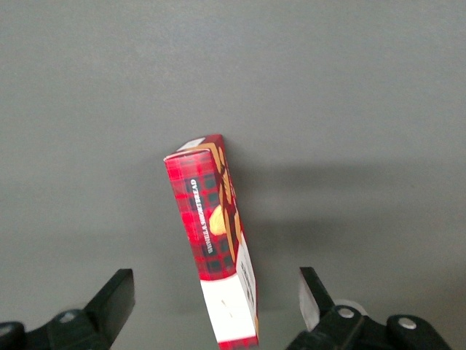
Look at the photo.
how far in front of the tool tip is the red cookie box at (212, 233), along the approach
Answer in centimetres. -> 9.0 centimetres in the pointing direction.
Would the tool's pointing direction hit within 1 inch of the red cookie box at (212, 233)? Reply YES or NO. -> YES.
